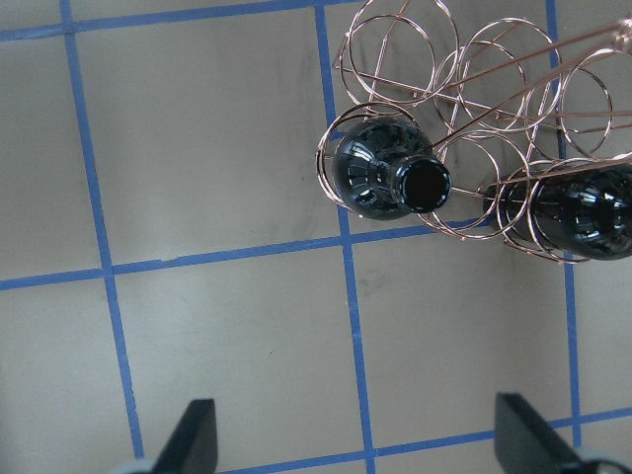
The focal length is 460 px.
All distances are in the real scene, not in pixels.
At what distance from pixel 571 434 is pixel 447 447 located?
144 mm

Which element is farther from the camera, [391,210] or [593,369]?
[593,369]

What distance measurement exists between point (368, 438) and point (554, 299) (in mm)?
253

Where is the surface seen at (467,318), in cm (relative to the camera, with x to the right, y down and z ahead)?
(15.7, 9.1, 49.2)

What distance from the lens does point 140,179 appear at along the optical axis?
1.492 ft

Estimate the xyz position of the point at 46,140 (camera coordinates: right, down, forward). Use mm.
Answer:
(-269, -91, 445)

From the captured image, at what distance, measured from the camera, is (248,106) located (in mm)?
454

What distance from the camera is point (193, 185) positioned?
1.505 feet

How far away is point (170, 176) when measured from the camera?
456 mm

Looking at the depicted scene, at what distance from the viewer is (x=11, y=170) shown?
0.446 meters

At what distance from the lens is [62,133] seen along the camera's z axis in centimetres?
44.5

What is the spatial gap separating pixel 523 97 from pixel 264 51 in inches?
10.39

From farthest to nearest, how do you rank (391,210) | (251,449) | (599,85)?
(251,449), (599,85), (391,210)

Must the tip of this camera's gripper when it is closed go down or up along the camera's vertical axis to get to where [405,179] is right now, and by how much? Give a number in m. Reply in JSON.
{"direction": "up", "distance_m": 0.086}

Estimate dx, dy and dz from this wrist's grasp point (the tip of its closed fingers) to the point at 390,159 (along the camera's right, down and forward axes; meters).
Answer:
(0.031, -0.106, 0.119)

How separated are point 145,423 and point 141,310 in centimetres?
12.2

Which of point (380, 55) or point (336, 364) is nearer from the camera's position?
point (380, 55)

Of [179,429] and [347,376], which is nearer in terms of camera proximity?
[179,429]

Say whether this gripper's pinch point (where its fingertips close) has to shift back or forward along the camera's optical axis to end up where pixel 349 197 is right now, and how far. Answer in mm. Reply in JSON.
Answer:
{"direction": "forward", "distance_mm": 156}

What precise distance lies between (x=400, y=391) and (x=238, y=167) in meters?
0.295

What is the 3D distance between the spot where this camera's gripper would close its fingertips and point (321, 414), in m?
0.361

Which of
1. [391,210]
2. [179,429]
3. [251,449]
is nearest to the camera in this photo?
[179,429]

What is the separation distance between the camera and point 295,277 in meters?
0.476

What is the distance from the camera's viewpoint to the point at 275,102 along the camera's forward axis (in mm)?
455

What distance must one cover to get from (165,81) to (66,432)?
14.87 inches

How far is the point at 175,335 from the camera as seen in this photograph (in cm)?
47.4

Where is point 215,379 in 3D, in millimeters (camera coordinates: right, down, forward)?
(-112, 154, 482)
